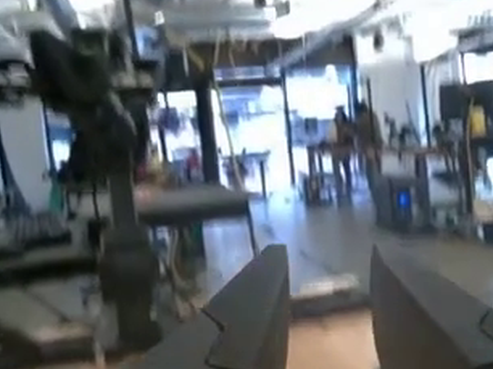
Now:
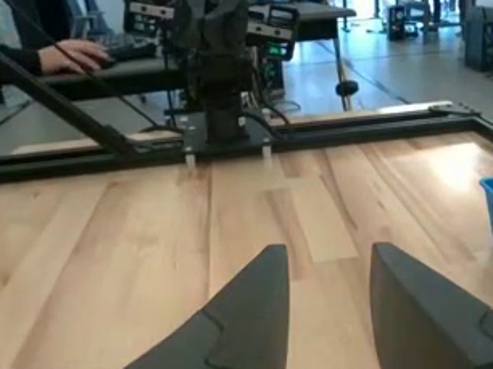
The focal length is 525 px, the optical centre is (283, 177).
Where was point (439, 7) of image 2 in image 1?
[349, 175]
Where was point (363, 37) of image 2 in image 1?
[282, 205]
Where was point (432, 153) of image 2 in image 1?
[339, 335]
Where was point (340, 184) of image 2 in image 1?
out of view
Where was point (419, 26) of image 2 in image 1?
[333, 193]
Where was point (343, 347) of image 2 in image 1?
out of view
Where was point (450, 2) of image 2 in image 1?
[358, 170]
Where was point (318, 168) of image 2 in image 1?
hidden
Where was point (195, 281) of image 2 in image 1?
out of view
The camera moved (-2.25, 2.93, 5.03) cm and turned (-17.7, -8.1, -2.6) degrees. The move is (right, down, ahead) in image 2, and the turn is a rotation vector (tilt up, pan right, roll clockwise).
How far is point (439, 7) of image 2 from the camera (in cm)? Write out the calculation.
Same point in image 1: (349, 175)
Lens distortion: small
With the camera's turn undone = (349, 175) rotated by (17.7, 8.1, 2.6) degrees = (436, 10)
Parallax in x = 436 - 439 = -3 px, too small to triangulate
Depth by eye ~ 532.1 cm
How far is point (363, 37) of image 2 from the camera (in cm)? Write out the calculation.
Same point in image 1: (282, 205)
Lens distortion: small
With the camera's turn undone = (282, 205) rotated by (17.7, 8.1, 2.6) degrees = (361, 41)
Parallax in y = 41 - 37 = 4 px, too small to triangulate
Depth by eye ~ 571.6 cm
